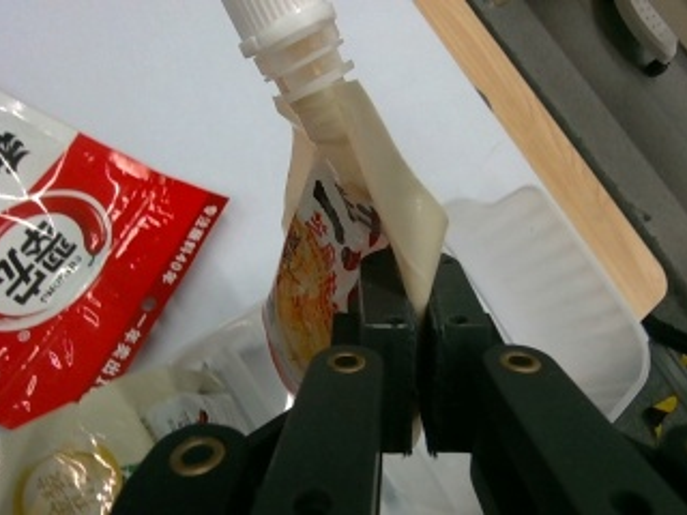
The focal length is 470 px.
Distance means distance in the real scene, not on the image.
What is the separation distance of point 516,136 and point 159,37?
310mm

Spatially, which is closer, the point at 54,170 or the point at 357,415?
the point at 357,415

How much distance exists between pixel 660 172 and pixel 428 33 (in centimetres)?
134.3

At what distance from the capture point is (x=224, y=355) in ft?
0.884

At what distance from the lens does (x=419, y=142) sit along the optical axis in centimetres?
36.7

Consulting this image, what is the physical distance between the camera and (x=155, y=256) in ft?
0.880

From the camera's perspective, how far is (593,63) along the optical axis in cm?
149.3

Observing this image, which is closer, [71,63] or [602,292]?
[602,292]

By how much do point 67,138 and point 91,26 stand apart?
0.090 metres

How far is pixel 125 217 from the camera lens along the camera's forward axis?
0.276 meters

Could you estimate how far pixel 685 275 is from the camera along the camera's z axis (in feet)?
4.197

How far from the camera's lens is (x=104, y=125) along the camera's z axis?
297 millimetres

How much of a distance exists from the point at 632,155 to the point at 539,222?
1.389 metres

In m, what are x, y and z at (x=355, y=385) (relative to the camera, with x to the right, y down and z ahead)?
(0.002, 0.018, 0.067)

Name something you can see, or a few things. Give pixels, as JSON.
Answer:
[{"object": "white spout", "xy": [288, 37]}]

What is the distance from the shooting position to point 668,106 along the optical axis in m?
1.537

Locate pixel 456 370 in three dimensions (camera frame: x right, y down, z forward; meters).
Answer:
(0.019, 0.019, 0.078)

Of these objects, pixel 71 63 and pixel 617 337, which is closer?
pixel 617 337
